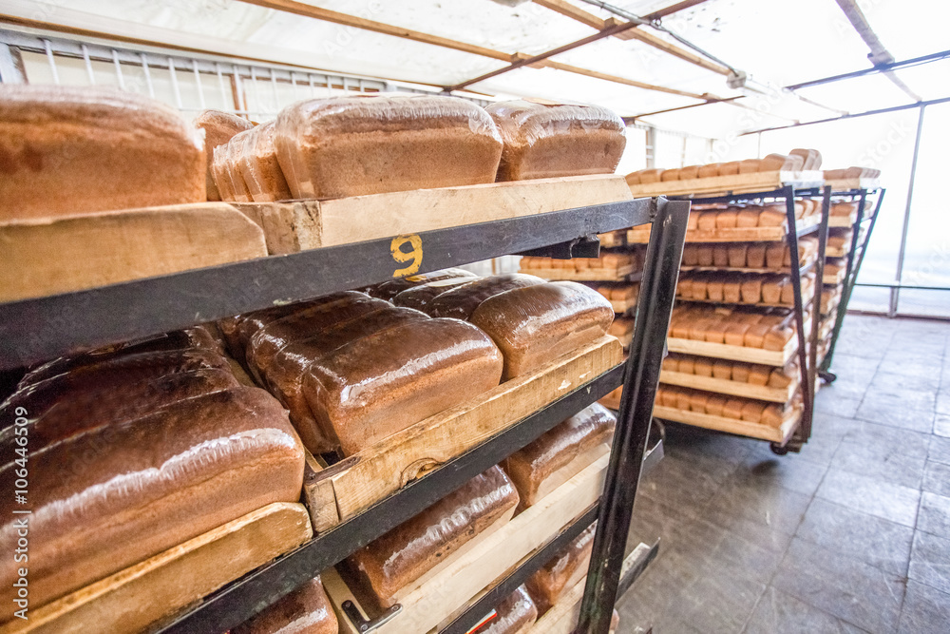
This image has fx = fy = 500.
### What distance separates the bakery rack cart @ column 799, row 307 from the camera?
8.2 feet

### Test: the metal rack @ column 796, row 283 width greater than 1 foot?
yes

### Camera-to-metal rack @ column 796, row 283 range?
8.1 feet

